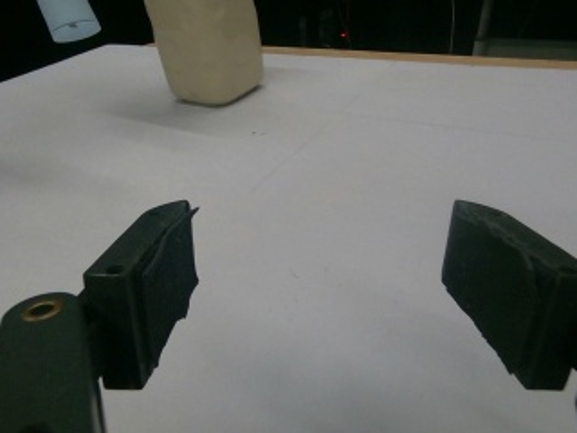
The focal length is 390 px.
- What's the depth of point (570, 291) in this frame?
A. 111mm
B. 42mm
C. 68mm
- C
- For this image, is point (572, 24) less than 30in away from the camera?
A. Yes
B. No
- B
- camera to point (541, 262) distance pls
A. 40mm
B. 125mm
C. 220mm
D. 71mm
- D
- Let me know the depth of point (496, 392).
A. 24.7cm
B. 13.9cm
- B
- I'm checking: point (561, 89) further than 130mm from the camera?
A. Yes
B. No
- A
